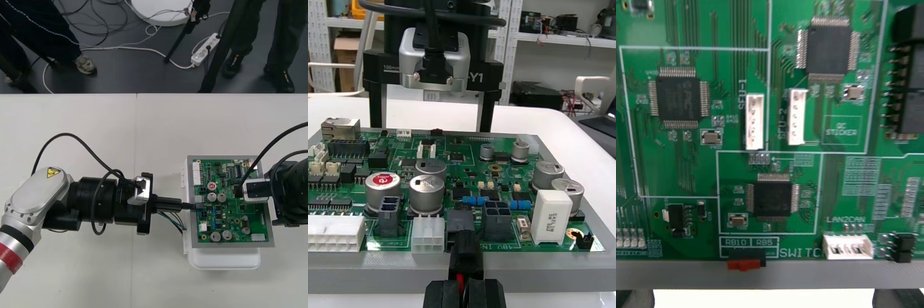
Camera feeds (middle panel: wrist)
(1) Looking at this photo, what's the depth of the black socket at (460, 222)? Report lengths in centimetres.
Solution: 13.6 cm.
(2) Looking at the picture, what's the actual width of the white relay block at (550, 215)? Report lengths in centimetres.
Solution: 1.6 cm.
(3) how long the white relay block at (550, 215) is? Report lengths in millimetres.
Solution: 25 mm.
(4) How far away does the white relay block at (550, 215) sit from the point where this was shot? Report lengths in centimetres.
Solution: 13.3 cm.
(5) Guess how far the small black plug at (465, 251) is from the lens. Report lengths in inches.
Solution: 4.5 in.
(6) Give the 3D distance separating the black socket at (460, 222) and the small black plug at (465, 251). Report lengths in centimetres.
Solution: 2.3 cm.
